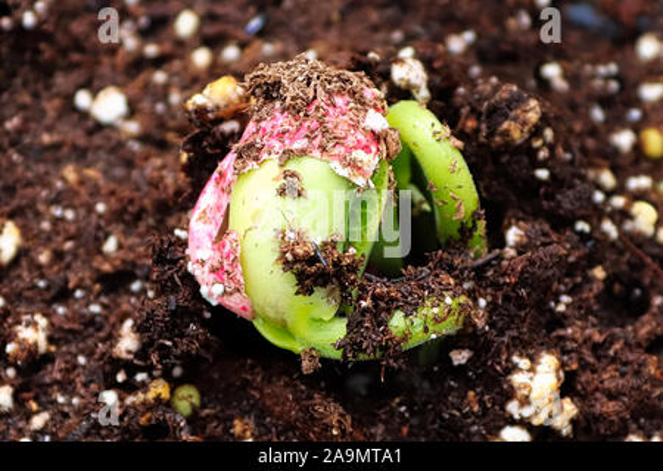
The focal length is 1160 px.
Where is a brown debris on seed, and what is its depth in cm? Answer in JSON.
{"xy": [318, 264], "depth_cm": 8.3}
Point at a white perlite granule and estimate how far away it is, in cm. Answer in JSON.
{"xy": [541, 395], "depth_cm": 9.3}
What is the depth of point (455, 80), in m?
0.101
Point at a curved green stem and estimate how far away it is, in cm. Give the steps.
Location: (441, 172)
Endpoints: (405, 100), (481, 253)
Size in pixels = sqrt((481 - 405)^2 + (253 - 100)^2) = 171 px
Real size: about 1.3 cm
Distance = focal length * real size / size in pixels = 1160 * 1.3 / 171 = 8.8 cm
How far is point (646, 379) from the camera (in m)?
0.098
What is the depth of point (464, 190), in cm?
9.0
